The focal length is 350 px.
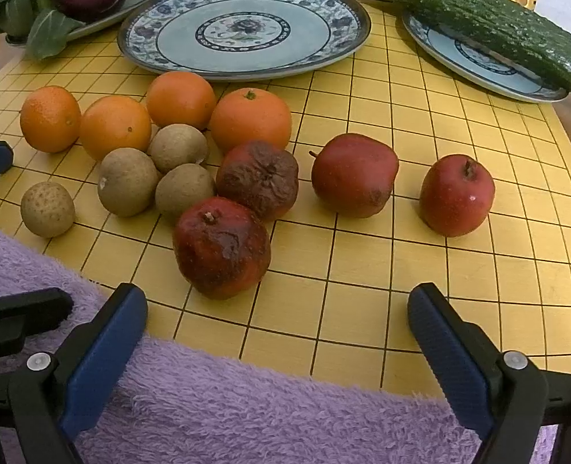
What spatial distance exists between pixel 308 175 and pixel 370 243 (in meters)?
0.042

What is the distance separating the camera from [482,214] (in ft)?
0.394

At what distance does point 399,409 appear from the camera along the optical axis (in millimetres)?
97

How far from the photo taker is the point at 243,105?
0.136 m

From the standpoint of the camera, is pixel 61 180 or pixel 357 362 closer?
pixel 357 362

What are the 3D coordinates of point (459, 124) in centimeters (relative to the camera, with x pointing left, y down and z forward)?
(-9.9, -5.8, 17.7)

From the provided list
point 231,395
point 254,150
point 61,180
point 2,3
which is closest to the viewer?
point 231,395

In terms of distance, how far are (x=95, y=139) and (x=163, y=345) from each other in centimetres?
9.1

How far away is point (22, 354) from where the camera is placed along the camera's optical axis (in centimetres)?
9.6

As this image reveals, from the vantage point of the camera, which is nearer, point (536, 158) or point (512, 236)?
point (512, 236)

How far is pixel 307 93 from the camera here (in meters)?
0.186

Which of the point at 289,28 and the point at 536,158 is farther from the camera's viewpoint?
the point at 289,28

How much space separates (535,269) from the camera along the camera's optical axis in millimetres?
129

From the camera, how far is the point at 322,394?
0.100m

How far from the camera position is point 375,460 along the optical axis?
0.288 ft

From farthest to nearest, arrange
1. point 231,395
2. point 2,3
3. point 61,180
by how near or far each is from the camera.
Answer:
point 2,3 → point 61,180 → point 231,395

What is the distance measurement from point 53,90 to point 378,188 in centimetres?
15.9

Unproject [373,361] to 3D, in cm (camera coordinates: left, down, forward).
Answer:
(-3.0, 4.4, 11.2)

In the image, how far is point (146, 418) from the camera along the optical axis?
9.1 cm

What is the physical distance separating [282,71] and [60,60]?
192mm

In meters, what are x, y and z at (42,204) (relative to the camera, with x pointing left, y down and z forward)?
(0.098, -0.008, 0.117)

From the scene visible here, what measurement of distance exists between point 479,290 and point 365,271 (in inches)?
1.90

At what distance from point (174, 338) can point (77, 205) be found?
0.079 metres
